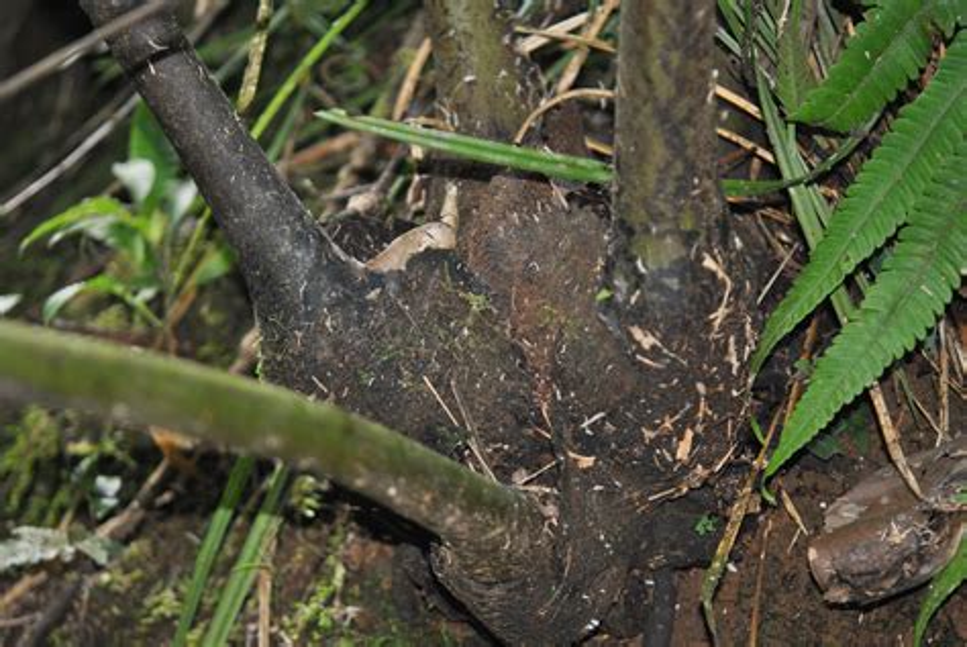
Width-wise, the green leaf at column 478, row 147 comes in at 0.011 metres.
